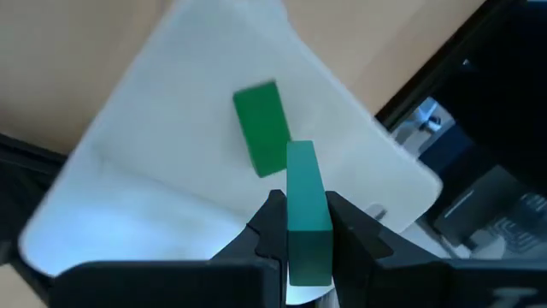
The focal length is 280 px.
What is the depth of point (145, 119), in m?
0.167
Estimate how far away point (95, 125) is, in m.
0.157
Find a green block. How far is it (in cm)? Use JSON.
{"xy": [257, 101], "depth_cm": 18.0}
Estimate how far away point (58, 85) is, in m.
0.142
